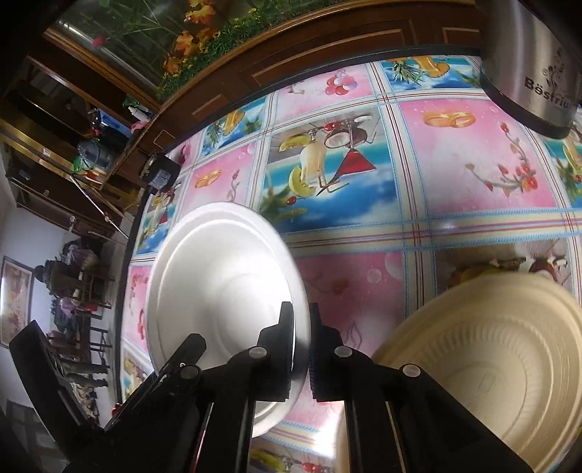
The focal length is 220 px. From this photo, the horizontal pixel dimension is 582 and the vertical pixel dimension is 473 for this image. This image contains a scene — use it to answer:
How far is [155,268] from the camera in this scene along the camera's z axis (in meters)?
0.165

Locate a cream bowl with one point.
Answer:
(484, 368)

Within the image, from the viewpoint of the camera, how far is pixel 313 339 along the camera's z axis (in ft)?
0.295

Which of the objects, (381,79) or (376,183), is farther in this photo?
(381,79)

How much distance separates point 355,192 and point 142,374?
0.363 metres

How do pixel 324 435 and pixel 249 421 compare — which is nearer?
pixel 249 421

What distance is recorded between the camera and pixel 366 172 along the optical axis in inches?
6.48

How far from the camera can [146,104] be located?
81.7 cm

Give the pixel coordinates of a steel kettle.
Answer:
(535,62)

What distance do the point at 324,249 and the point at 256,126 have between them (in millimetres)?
203

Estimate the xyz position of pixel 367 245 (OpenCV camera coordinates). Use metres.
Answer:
(0.048, -0.004, 0.148)

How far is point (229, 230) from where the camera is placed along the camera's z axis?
0.497 feet

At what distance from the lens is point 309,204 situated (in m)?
0.181

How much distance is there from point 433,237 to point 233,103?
14.13 inches

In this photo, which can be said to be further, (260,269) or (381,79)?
(381,79)

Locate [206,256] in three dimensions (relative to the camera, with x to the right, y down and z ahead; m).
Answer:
(-0.073, 0.005, 0.170)

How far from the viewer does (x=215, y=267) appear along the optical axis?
175 millimetres

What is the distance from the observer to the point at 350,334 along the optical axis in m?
0.135

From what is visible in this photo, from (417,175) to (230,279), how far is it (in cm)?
16.8
